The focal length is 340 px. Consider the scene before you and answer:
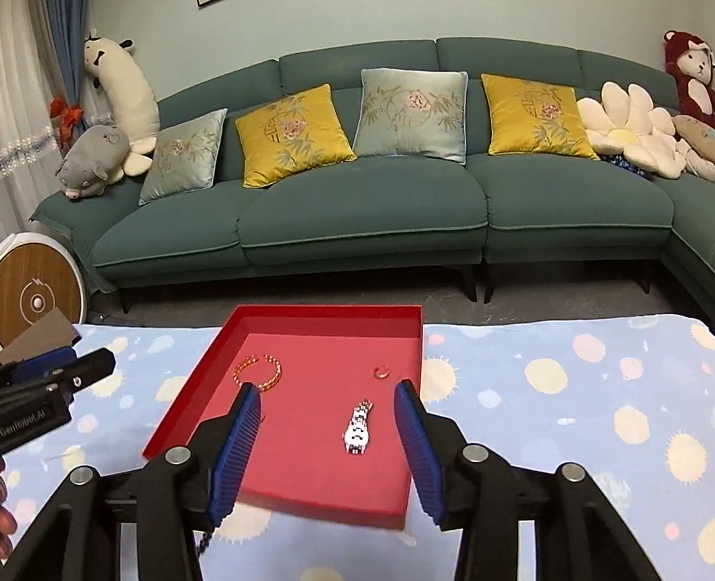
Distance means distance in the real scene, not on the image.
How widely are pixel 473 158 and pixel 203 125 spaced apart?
1.11 metres

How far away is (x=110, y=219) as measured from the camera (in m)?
1.16

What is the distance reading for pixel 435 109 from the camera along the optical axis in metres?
1.08

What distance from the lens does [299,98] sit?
121.7cm

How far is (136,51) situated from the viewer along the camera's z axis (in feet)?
4.28

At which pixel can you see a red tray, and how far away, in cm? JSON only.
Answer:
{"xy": [191, 400], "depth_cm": 32.8}

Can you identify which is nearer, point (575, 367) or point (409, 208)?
point (575, 367)

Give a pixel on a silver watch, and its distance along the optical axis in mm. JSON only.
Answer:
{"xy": [357, 431], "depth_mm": 302}

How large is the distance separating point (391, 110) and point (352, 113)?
0.634 feet

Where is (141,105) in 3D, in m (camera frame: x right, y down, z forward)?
(-1.138, -1.020, 1.387)

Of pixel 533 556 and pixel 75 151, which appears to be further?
pixel 75 151

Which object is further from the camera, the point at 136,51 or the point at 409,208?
the point at 136,51

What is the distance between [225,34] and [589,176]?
1.70 metres

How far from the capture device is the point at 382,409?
1.094ft

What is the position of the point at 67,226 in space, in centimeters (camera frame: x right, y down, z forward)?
(-115.5, -27.1, 100.3)

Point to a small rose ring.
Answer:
[382,372]

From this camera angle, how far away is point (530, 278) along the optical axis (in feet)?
3.70

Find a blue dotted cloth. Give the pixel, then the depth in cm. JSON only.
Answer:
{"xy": [577, 411], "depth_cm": 28.4}

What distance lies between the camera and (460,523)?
2.62 inches

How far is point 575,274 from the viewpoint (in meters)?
1.11

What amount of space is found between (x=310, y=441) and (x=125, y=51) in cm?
218.8

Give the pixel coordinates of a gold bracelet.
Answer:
[264,373]
